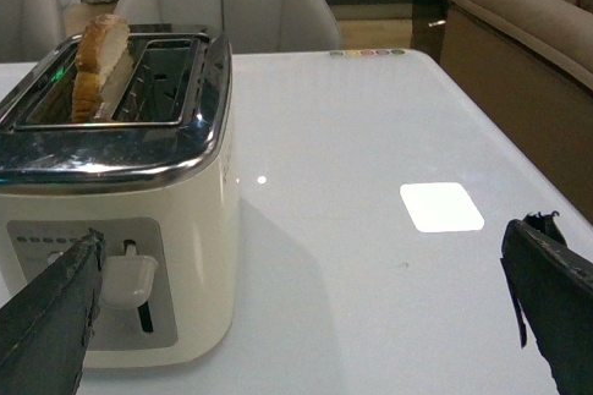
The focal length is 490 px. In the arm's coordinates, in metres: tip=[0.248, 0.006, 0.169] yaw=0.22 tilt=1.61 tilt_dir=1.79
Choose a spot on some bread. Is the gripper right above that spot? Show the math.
Bread: at (102, 48)
Going straight down, the gripper lands: below the image
Gap right in the image ≈ -0.106 m
Gap up in the image ≈ 0.238 m
Image right, in the arm's axes = (cos(yaw), sin(yaw)) = (cos(0.22), sin(0.22)) = (0.976, 0.218)
Image up, in the arm's axes = (-sin(yaw), cos(yaw)) = (-0.218, 0.976)
Move = gap right × image right + gap up × image up = -0.106 × (0.976, 0.218) + 0.238 × (-0.218, 0.976) = (-0.155, 0.209) m
New position = tip + move = (0.248, 0.006) + (-0.155, 0.209) = (0.093, 0.215) m
Distance to move = √((-0.155)² + 0.209²) = 0.260 m
Lined up (within 0.02 m)? 0.260 ≥ 0.02, so no
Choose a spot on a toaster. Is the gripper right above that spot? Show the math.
Toaster: at (142, 174)
Going straight down, the gripper lands: below the image
Gap right in the image ≈ -0.062 m
Gap up in the image ≈ 0.131 m
Image right, in the arm's axes = (cos(yaw), sin(yaw)) = (cos(0.22), sin(0.22)) = (0.976, 0.218)
Image up, in the arm's axes = (-sin(yaw), cos(yaw)) = (-0.218, 0.976)
Move = gap right × image right + gap up × image up = -0.062 × (0.976, 0.218) + 0.131 × (-0.218, 0.976) = (-0.089, 0.114) m
New position = tip + move = (0.248, 0.006) + (-0.089, 0.114) = (0.159, 0.120) m
Distance to move = √((-0.089)² + 0.114²) = 0.145 m
Lined up (within 0.02 m)? 0.145 ≥ 0.02, so no
